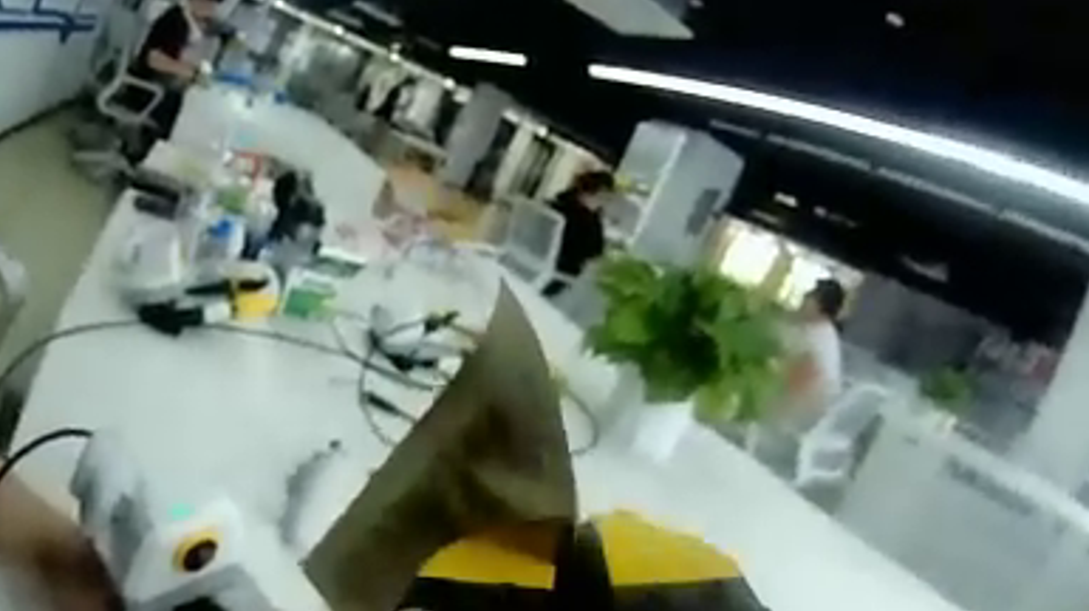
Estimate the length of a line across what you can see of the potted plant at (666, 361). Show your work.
True span ~ 30.2 cm
Edge pixels: (592, 350), (780, 378)
Apparent span = sqrt((780 - 592)**2 + (378 - 350)**2) = 190 px
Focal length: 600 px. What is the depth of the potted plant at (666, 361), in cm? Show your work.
Distance from the camera = focal length * true span / apparent span = 600 * 30.2 / 190 = 95.4 cm
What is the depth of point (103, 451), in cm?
19.8
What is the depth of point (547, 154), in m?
5.362
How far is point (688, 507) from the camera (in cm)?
80.8
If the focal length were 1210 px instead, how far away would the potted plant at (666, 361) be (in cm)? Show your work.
Distance from the camera = focal length * true span / apparent span = 1210 * 30.2 / 190 = 192.3 cm
